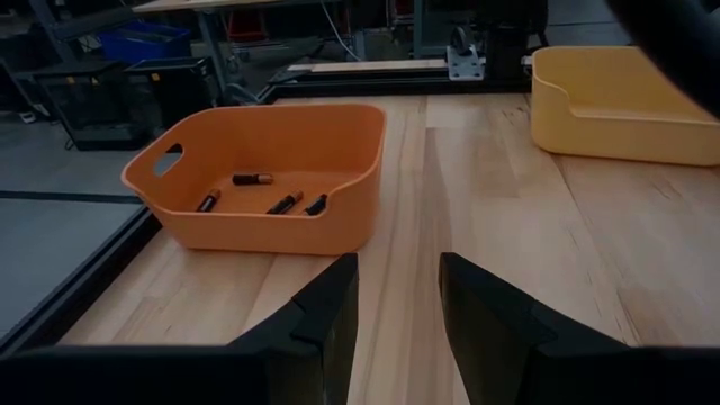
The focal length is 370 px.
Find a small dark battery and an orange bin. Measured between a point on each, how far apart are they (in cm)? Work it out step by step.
Small dark battery: at (210, 200), depth: about 36.4 cm
Orange bin: at (311, 144), depth: about 37.7 cm
Difference in the image plane: about 11.5 cm
Depth difference = 37.7 - 36.4 = 1.3 cm
Straight-line distance = sqrt(difference in the image plane^2 + depth difference^2) = sqrt(11.5^2 + 1.3^2) = 11.6 cm
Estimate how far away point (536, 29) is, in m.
0.494
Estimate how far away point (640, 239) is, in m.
0.287
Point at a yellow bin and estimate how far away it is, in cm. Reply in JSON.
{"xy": [596, 97], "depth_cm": 46.1}
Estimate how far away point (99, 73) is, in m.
2.196
